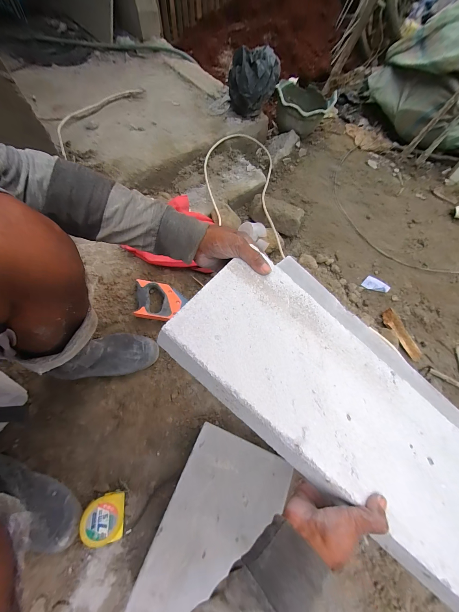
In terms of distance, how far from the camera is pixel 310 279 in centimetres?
64.3

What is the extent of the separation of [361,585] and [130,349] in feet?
2.185

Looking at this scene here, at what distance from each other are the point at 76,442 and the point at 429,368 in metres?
0.960

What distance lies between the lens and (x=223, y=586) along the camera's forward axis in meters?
0.247

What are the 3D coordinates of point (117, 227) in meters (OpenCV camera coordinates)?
(-0.152, -0.106, 0.326)

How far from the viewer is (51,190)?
0.932ft

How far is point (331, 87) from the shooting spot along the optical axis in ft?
3.963

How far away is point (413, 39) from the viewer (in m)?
0.963

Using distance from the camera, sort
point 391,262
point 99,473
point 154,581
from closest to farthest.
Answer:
point 154,581 → point 99,473 → point 391,262

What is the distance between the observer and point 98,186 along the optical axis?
0.306 m

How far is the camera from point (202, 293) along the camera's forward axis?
0.314m

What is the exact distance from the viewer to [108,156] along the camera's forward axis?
89.8 centimetres

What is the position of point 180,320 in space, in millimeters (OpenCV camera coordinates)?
(-60, 18, 293)

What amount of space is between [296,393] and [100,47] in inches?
76.36

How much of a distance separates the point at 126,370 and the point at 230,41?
1799 mm

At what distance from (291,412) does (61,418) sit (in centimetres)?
51.7

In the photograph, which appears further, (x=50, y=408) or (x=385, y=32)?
(x=385, y=32)

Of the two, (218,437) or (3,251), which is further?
(218,437)

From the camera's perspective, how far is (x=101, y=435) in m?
0.541

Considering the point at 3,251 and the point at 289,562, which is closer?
the point at 3,251

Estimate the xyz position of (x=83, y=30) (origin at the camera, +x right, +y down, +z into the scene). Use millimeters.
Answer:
(-823, -1547, 1349)

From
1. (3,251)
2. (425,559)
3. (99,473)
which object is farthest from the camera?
(99,473)

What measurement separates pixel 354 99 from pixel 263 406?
1.595 metres
